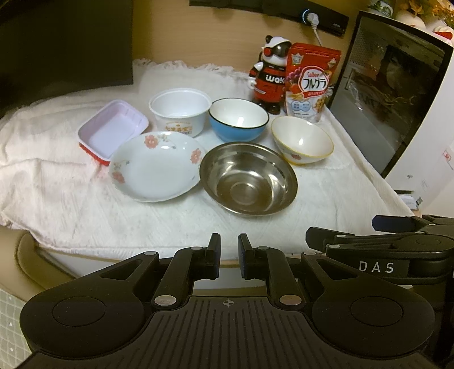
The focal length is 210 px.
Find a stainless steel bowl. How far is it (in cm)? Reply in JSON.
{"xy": [248, 178], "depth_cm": 42.5}
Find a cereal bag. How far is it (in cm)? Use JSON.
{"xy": [311, 64], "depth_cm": 50.7}
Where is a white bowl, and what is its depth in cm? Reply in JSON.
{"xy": [303, 142], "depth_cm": 50.8}
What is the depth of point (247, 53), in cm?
57.7
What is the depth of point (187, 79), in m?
0.573
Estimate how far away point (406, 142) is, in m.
0.342
